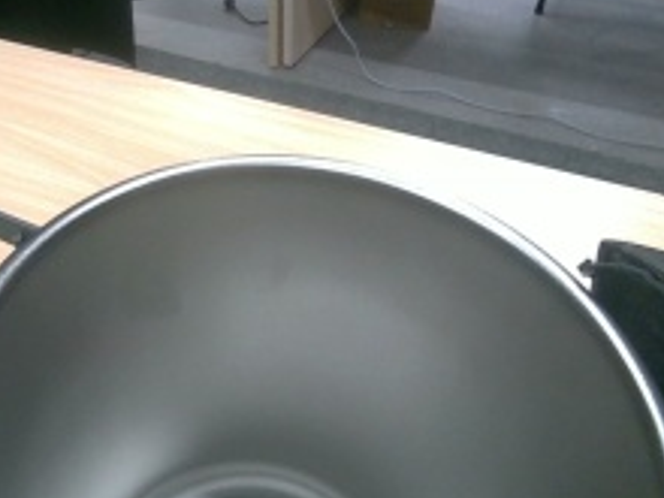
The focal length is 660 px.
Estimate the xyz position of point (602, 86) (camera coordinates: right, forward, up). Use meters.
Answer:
(0.679, 1.792, 0.421)

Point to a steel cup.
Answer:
(306, 369)

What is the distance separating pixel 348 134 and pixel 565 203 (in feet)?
0.406

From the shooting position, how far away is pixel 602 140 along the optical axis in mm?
1609

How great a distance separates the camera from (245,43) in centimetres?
187.3

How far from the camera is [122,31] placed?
132.6 cm

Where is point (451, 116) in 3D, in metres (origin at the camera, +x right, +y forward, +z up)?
(0.281, 1.646, 0.324)

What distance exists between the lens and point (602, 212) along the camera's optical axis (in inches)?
14.09

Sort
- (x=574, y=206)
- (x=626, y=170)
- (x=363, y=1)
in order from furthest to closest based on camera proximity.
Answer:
(x=363, y=1) > (x=626, y=170) > (x=574, y=206)

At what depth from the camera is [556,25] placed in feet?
6.685

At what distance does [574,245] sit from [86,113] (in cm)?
29.2

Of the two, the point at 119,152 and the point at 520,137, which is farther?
the point at 520,137

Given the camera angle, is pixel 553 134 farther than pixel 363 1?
No

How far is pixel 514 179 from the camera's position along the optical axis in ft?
1.227

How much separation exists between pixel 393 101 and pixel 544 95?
38.2 cm

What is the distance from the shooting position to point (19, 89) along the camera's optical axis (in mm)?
416

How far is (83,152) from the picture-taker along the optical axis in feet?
1.213

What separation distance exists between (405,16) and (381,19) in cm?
7.6
